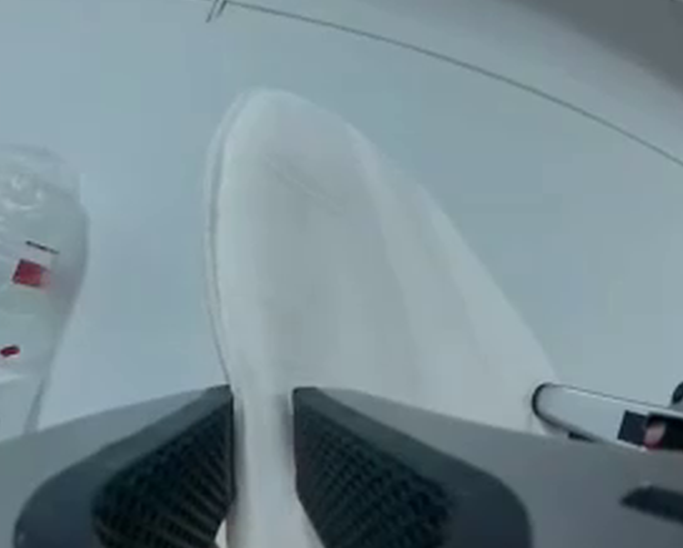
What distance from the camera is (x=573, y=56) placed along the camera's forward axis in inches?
51.55

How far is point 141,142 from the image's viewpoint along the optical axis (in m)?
0.951

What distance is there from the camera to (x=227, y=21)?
1.041 meters

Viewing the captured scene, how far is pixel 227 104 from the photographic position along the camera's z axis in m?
1.007

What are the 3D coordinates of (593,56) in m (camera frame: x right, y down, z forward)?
(1.105, -0.837, 1.335)

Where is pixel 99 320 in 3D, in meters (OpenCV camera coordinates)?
(-0.629, 0.147, 0.885)

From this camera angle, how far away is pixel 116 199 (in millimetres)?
923

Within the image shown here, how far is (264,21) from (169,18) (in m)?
0.341

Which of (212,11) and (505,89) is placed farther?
(505,89)

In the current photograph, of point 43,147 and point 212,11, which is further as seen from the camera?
point 212,11

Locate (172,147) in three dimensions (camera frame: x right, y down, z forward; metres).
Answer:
(-0.481, -0.357, 0.965)

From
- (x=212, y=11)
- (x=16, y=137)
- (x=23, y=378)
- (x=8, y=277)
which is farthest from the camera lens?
(x=212, y=11)

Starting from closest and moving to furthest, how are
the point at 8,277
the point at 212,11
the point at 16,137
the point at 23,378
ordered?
1. the point at 8,277
2. the point at 23,378
3. the point at 16,137
4. the point at 212,11

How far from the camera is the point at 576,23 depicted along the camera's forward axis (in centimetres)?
135.5

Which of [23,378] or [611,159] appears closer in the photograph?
[23,378]

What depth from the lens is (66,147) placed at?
35.66 inches

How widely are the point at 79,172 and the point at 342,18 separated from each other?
3.313 ft

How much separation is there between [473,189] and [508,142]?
0.226 m

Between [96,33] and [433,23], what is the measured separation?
1.230m

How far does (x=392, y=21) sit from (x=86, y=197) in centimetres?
117.1

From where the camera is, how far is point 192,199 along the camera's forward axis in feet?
3.156

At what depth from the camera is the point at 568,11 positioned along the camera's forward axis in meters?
1.362

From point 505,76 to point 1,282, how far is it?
5.308 feet
